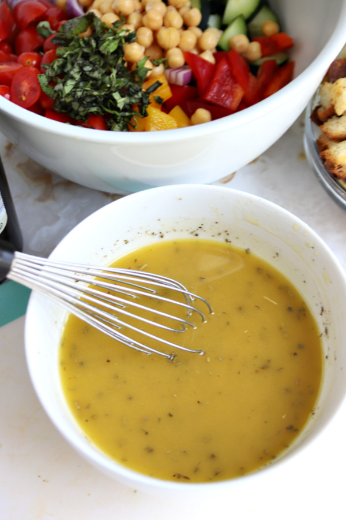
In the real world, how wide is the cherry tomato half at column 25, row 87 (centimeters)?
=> 2.2 cm
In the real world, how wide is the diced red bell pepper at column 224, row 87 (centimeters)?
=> 2.1 cm
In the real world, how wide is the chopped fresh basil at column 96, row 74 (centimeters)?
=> 6.9 cm
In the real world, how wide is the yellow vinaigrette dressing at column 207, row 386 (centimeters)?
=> 13.1 cm
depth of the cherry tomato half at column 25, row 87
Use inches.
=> 15.4 in
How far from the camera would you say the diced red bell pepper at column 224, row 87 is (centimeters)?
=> 40.6 cm
